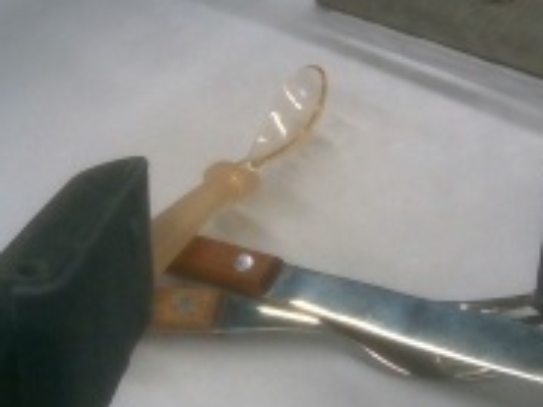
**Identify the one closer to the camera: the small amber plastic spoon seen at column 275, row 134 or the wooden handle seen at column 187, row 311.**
the wooden handle

